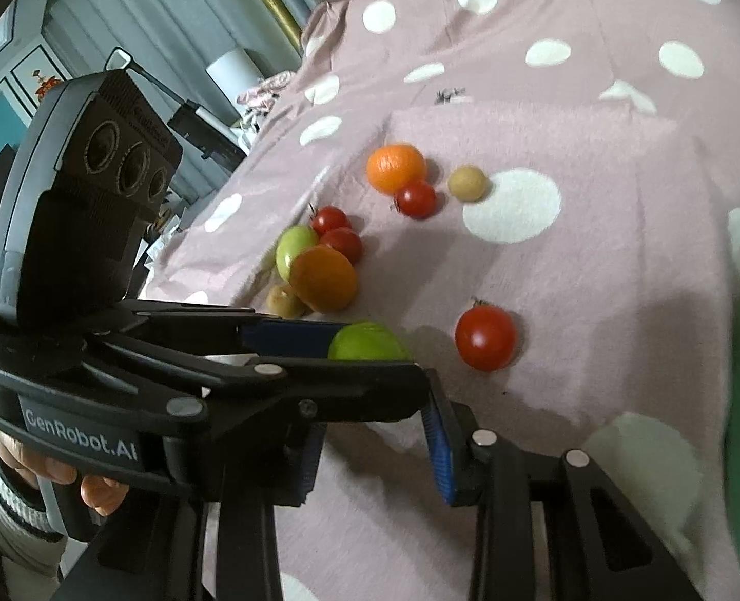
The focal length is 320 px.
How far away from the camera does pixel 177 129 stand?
40.22 inches

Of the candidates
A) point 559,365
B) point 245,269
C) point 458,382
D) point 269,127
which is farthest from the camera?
point 269,127

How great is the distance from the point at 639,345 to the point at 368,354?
112 mm

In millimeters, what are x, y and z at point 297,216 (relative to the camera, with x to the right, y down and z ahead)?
(-59, -68, 246)

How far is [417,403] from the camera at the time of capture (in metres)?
0.091

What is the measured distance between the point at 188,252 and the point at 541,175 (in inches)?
17.23

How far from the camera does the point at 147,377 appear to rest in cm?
6.6

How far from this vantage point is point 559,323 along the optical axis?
0.431ft

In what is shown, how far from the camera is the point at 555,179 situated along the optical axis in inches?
7.04

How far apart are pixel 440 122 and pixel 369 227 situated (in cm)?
12.2

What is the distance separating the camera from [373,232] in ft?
0.773

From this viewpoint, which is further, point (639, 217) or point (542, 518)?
point (639, 217)

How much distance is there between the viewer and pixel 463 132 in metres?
0.234

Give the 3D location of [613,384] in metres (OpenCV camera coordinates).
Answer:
(0.098, 0.034, 0.096)

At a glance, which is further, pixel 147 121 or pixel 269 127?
pixel 269 127

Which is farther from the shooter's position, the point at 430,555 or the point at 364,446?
the point at 364,446

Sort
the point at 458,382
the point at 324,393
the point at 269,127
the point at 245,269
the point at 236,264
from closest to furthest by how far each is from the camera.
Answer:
1. the point at 324,393
2. the point at 458,382
3. the point at 245,269
4. the point at 236,264
5. the point at 269,127

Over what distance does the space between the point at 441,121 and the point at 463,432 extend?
26.3 cm

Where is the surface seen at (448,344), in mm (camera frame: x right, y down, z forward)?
(40, 23, 158)

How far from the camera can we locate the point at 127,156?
0.263 ft

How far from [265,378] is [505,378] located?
110 millimetres

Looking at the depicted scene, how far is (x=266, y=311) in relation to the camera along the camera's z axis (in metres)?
0.230

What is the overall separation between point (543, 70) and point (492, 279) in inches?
12.77
